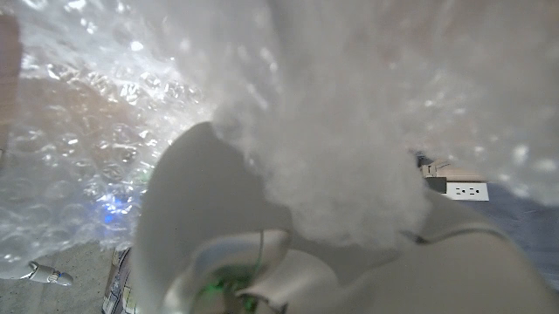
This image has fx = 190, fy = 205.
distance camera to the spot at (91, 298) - 865 mm
